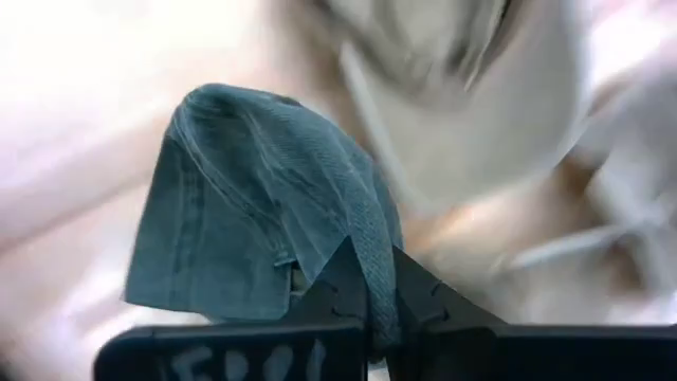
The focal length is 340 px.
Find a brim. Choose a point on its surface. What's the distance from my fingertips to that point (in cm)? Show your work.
Where the fingertips would meet: at (373, 253), depth ≈ 11.0 cm
Brim: at (459, 149), depth ≈ 27.4 cm
Ahead = object depth - fingertip depth = 27.4 - 11.0 = 16.4 cm
Right of the fingertips ≈ 8.5 cm
Down from the fingertips ≈ -5.4 cm
Straight-line distance = √(ahead² + right² + down²) = √(16.4² + 8.5² + (-5.4)²) = 19.2 cm
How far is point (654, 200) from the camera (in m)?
0.333
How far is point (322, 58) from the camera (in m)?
0.239
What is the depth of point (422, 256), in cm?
27.7
